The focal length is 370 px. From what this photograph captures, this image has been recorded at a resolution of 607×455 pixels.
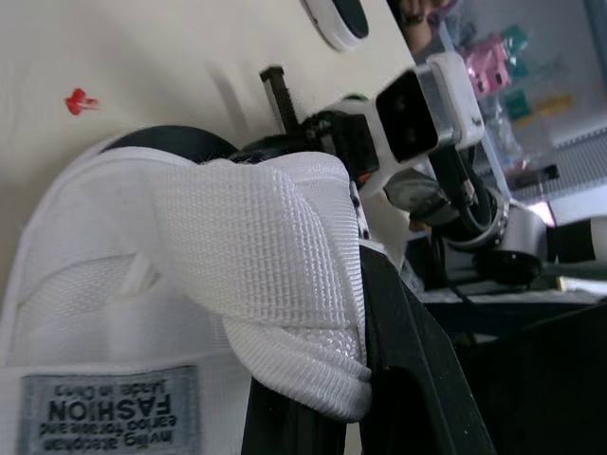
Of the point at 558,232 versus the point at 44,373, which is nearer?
the point at 44,373

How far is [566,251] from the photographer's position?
34.6 cm

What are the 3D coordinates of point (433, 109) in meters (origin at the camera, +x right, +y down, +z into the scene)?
(0.062, -0.058, 0.180)

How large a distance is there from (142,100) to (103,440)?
0.157 metres

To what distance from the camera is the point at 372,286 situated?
7.1cm

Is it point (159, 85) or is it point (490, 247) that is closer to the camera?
point (159, 85)

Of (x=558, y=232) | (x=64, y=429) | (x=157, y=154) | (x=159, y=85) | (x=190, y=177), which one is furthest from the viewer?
(x=558, y=232)

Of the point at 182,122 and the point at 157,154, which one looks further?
the point at 182,122

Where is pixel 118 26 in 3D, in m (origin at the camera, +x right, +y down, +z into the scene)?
(-0.096, -0.104, 0.189)

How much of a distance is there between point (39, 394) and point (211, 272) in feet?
0.230

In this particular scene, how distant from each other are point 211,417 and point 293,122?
0.564 ft

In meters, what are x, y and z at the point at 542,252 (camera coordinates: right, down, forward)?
(0.227, 0.023, 0.354)

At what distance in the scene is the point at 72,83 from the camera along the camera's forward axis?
16.3 centimetres

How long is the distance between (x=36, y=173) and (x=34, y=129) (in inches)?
0.75

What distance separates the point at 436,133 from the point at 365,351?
14.7 centimetres

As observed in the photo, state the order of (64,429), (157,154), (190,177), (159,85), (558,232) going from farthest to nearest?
(558,232), (159,85), (157,154), (64,429), (190,177)

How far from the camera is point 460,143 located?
18.7 cm

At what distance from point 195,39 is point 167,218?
20.8cm

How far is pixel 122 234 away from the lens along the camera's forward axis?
0.354 feet

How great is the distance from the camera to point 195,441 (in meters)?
0.094

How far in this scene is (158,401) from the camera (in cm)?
9.3

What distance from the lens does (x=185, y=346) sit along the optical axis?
9.6 cm

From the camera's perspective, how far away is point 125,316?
0.321 feet
